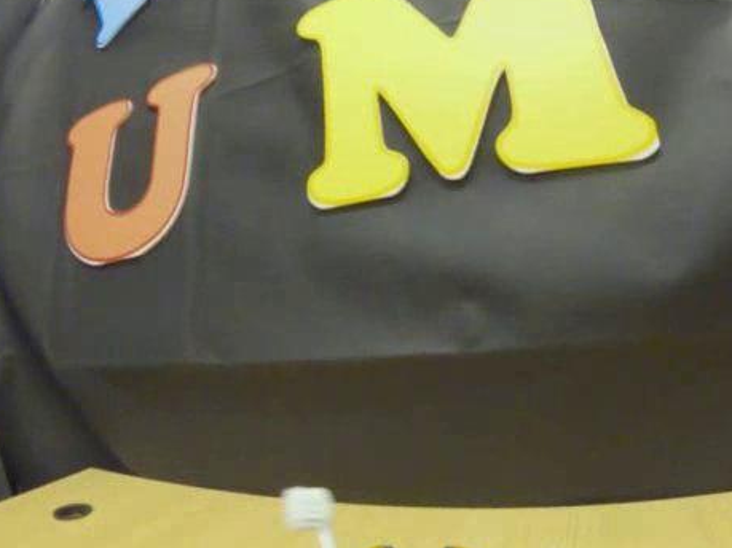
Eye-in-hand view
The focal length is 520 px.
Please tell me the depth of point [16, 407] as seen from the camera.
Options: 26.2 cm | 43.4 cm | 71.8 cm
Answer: 71.8 cm
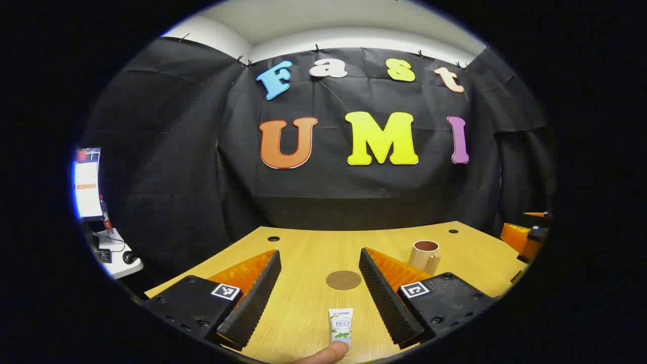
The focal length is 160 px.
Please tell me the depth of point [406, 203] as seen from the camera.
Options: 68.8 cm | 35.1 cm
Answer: 68.8 cm
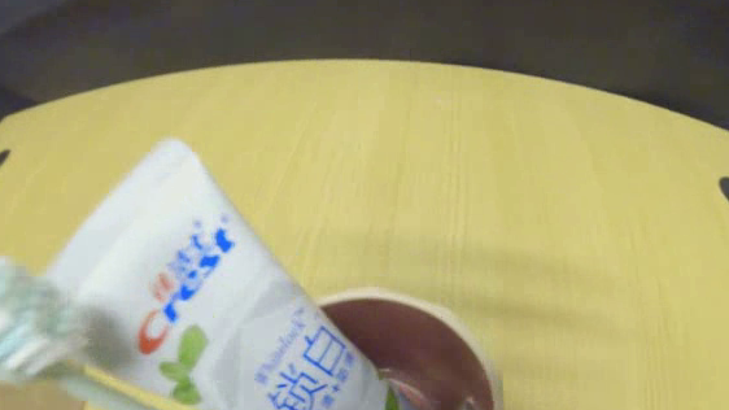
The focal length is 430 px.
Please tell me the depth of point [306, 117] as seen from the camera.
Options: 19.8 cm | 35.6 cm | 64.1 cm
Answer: 35.6 cm
